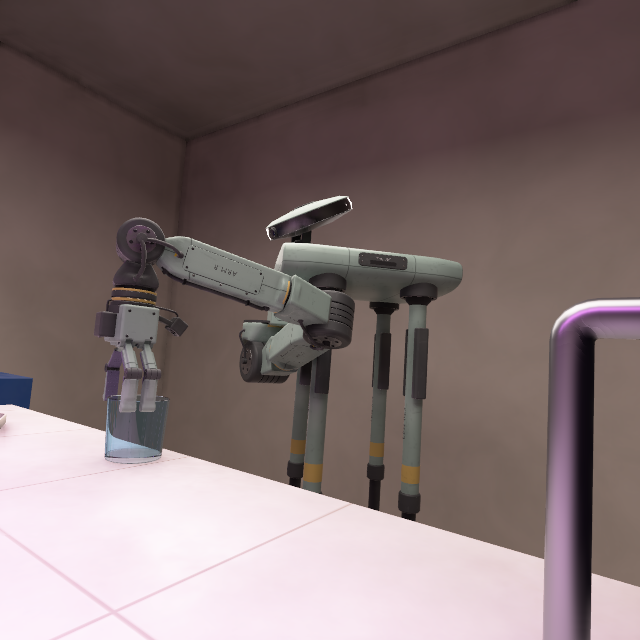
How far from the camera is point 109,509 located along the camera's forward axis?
0.450m

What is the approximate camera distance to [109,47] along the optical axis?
7.651 ft

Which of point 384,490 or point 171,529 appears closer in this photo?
point 171,529

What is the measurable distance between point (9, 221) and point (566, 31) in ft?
9.478

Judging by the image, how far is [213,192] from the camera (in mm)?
3079

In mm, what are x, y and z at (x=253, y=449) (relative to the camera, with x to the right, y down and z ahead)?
(-399, 776, 2601)

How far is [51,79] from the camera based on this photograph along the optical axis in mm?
2549

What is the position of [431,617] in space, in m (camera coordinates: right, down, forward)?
(0.076, 0.203, 0.297)

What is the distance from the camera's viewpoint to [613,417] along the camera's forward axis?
161.0 cm

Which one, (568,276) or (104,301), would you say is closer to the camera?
(568,276)

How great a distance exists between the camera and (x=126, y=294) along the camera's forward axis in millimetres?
629

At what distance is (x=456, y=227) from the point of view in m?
2.033

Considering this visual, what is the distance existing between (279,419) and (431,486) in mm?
936

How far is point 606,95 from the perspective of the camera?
1738 mm

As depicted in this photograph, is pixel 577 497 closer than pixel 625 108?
Yes

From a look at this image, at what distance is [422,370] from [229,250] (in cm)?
214.8

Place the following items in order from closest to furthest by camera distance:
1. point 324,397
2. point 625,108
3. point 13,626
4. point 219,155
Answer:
point 13,626
point 324,397
point 625,108
point 219,155

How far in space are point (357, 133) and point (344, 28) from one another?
50.0 cm

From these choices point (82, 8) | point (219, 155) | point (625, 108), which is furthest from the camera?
point (219, 155)

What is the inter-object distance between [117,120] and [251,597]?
128.30 inches

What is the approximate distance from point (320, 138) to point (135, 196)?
1361 mm

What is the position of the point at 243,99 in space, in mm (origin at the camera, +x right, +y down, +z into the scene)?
(-481, -1386, 2727)

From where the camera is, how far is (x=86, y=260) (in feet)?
8.928
